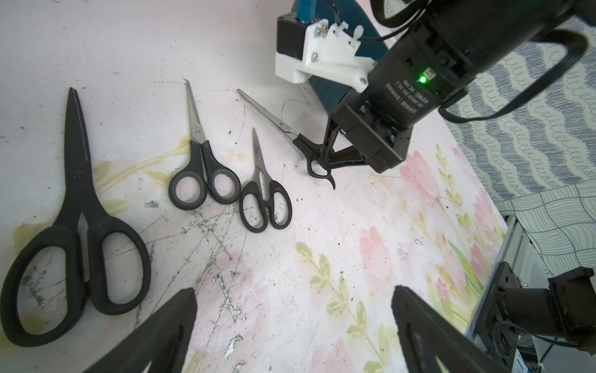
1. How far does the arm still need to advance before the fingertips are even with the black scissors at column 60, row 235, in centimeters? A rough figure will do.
roughly 5 cm
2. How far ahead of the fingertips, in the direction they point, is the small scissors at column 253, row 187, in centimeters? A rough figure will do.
roughly 14 cm
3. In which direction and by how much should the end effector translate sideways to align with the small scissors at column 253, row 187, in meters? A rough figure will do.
0.04 m to the left
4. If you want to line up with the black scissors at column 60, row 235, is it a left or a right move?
left
